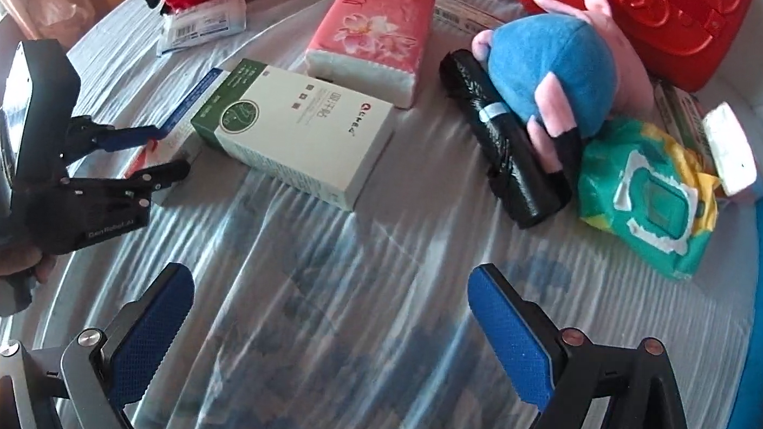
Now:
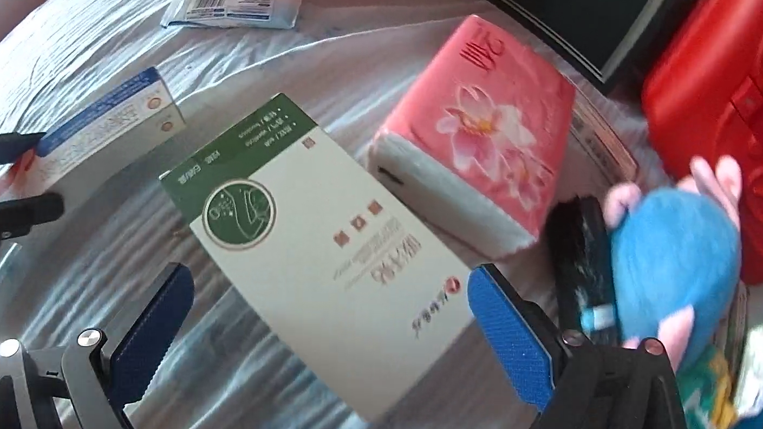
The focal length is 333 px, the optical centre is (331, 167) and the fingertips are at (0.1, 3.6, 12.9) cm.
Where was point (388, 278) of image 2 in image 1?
[327, 114]
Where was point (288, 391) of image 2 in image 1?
[300, 219]
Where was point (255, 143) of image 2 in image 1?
[237, 84]
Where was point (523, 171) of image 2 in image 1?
[391, 43]
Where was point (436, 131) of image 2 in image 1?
[334, 40]
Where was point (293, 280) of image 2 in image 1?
[276, 132]
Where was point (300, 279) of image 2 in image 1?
[280, 130]
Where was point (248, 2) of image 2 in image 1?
[211, 23]
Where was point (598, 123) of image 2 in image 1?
[470, 12]
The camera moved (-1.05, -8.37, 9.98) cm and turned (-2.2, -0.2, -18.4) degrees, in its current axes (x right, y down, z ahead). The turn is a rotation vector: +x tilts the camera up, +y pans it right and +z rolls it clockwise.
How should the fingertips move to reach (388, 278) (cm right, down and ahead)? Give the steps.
Match in image 1: (327, 114)
Lens distortion: small
Without the rotation = (327, 114) rotated by (2.2, 0.2, 18.4) degrees = (347, 103)
Disparity in y = 103 − 278 = -175 px
Pixels from centre = 103 − 167 = -64 px
Depth = (focal length × move down − pixels from centre × move ahead) / disparity = (333 × (-8.37) − (-64) × 9.98) / (-175) = (-2787.21 − (-638.72)) / (-175) = -2148.49 / (-175) = 12.3 cm
Right of the camera ≈ 2.2 cm
Down from the camera ≈ 4.3 cm
Offset = (right, down, depth) − fingertips = (2.2, 4.3, 12.3) − (0.1, 3.6, 12.9) = (2.1, 0.7, -0.6) cm
Between the fingers? maybe
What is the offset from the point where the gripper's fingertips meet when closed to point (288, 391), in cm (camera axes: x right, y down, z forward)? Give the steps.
Match in image 1: (300, 219)
Lens distortion: too large to triangulate
Depth ≈ 12.6 cm
Right of the camera ≈ -1.9 cm
Down from the camera ≈ 10.2 cm
Offset = (right, down, depth) − fingertips = (-1.9, 10.2, 12.6) − (0.1, 3.6, 12.9) = (-2.0, 6.6, -0.3) cm
Between the fingers? no
